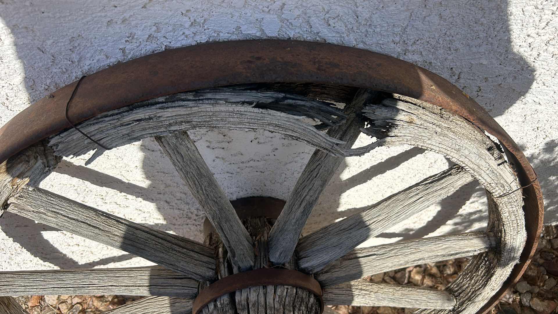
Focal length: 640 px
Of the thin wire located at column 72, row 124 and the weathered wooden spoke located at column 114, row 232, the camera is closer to the thin wire.
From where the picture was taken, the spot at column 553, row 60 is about 1.151 m away.
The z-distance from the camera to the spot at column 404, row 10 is 1.043 m.
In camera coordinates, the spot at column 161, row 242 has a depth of 1.189 m.
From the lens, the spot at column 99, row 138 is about 0.977 m away.
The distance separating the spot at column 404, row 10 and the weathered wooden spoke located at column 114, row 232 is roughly 0.638 m.
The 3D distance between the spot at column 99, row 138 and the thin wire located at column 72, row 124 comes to 0.057 m.
